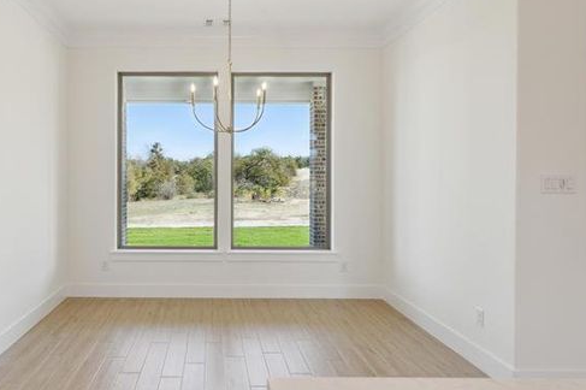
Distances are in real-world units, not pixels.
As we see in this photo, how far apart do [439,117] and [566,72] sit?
1195 mm

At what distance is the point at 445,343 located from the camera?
455 cm

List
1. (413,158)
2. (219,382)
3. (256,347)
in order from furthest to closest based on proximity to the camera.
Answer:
(413,158), (256,347), (219,382)

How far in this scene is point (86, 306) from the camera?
17.3 ft

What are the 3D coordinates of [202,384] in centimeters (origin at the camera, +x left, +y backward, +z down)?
(59, -345, 121)

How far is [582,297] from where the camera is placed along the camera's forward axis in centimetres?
365

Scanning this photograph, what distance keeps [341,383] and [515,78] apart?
2.94 meters

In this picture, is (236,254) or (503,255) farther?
(236,254)

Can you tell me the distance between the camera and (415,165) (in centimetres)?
519

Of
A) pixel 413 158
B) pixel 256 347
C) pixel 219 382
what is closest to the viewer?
pixel 219 382

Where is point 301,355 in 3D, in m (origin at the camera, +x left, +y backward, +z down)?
(-0.04, -4.12, 1.19)

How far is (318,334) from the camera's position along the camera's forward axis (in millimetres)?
4684

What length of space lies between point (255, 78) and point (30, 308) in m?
3.33

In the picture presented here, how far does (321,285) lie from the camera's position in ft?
19.6

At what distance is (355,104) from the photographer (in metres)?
5.98

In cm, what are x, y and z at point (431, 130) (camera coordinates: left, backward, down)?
(-116, -484, -56)

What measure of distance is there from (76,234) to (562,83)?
4.59 meters

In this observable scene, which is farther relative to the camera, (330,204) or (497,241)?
(330,204)

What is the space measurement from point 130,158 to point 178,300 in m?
1.67

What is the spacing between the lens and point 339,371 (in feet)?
12.5

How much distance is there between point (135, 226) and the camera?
19.4ft

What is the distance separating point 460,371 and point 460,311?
53 centimetres

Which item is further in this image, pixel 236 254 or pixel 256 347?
pixel 236 254
